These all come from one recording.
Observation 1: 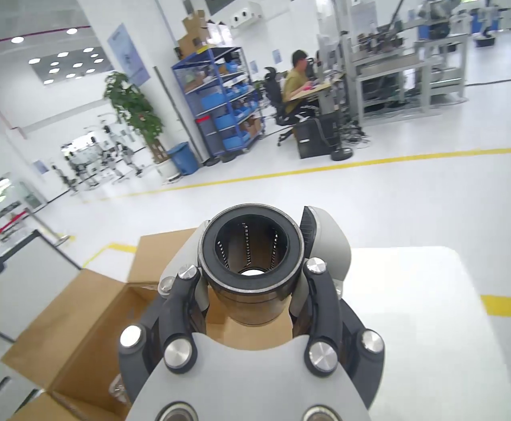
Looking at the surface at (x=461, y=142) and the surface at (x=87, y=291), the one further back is the surface at (x=461, y=142).
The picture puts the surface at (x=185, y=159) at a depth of 3.75m.
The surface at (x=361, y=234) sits 1.31m from the camera.
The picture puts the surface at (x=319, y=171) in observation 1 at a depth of 2.16m.
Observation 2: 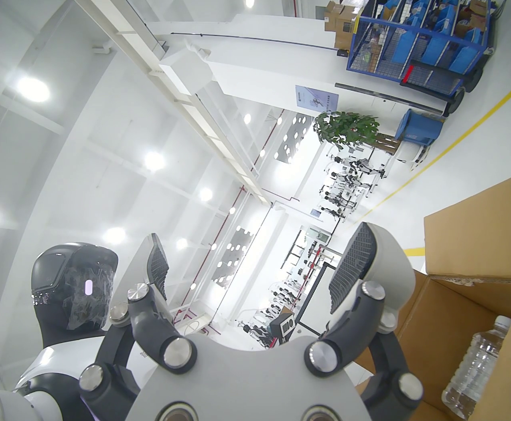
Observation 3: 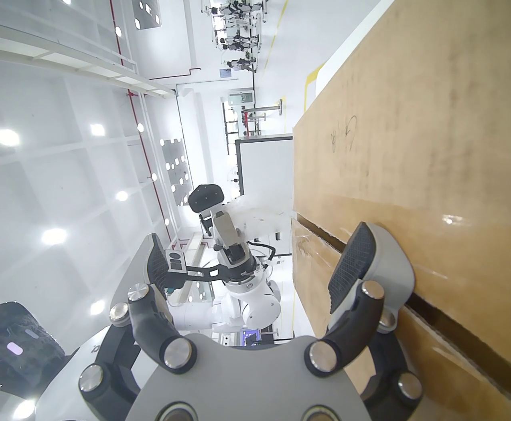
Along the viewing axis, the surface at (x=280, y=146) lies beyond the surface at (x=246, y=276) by 0.66m.
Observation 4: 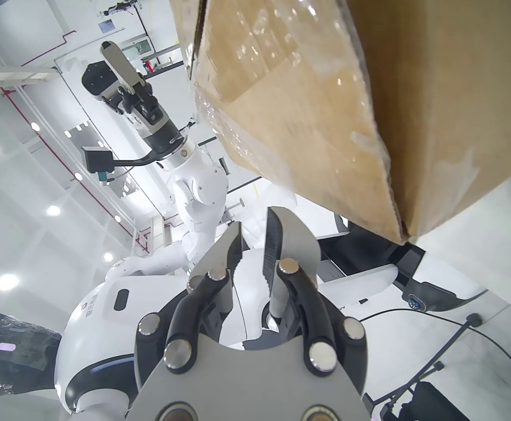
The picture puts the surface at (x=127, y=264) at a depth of 0.63m.
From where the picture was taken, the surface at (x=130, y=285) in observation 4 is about 0.46m away.
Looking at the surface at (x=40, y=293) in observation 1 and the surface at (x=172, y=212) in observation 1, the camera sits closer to the surface at (x=40, y=293) in observation 1.
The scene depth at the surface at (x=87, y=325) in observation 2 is 0.45m.
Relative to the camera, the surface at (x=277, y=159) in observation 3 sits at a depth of 1.00m.
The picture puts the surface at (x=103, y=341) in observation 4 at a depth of 0.36m.
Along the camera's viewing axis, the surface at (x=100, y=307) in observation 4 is 0.39m out.
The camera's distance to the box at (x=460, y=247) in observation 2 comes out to 0.30m.
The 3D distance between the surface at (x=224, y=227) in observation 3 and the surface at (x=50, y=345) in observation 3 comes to 0.62m.
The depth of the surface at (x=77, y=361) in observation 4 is 0.34m.
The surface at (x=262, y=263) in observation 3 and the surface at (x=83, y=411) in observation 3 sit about 0.43m from each other.
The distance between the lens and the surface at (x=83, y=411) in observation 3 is 0.31m.
